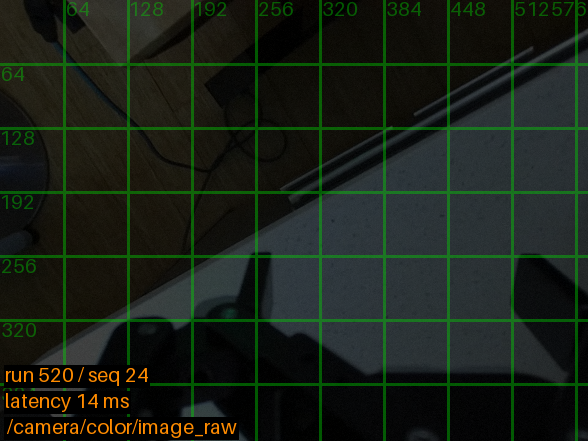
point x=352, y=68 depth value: 1.23 meters
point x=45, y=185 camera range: 1.31 meters
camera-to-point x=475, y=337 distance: 0.39 meters
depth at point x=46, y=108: 1.28 meters
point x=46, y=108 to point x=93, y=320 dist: 0.63 meters
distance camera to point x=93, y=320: 1.39 meters
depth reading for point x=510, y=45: 1.22 meters
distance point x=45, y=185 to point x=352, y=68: 0.93 meters
